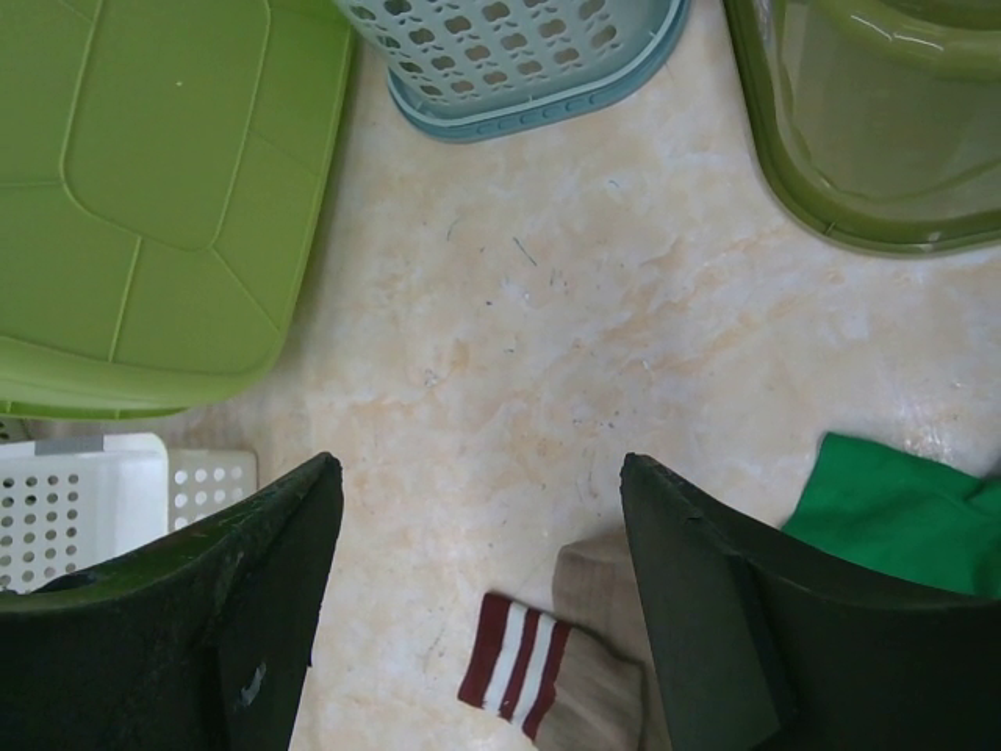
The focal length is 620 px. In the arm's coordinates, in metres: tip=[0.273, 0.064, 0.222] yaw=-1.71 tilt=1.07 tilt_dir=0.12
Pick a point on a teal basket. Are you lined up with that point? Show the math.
Teal basket: pixel (480, 69)
Spot straight below the gripper: (654, 465)
Error right in the image ≈ -0.080 m
Error up in the image ≈ 0.227 m
Image right, in the arm's axes = (cos(yaw), sin(yaw)) = (cos(-1.71), sin(-1.71)) = (-0.139, -0.990)
Image up, in the arm's axes = (-sin(yaw), cos(yaw)) = (0.990, -0.139)
Move = error right × image right + error up × image up = -0.080 × (-0.139, -0.990) + 0.227 × (0.990, -0.139) = (0.236, 0.048) m
New position = tip + move = (0.273, 0.064) + (0.236, 0.048) = (0.509, 0.112) m
Distance to move = √(0.236² + 0.048²) = 0.241 m
Lined up (within 0.02 m)? 0.241 ≥ 0.02, so no
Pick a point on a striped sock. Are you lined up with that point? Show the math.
Striped sock: pixel (540, 673)
Spot straight below the gripper: (654, 465)
Error right in the image ≈ -0.067 m
Error up in the image ≈ -0.116 m
Image right, in the arm's axes = (cos(yaw), sin(yaw)) = (cos(-1.71), sin(-1.71)) = (-0.139, -0.990)
Image up, in the arm's axes = (-sin(yaw), cos(yaw)) = (0.990, -0.139)
Move = error right × image right + error up × image up = -0.067 × (-0.139, -0.990) + (-0.116) × (0.990, -0.139) = (-0.106, 0.082) m
New position = tip + move = (0.273, 0.064) + (-0.106, 0.082) = (0.167, 0.146) m
Distance to move = √((-0.106)² + 0.082²) = 0.134 m
Lined up (within 0.02 m)? 0.134 ≥ 0.02, so no
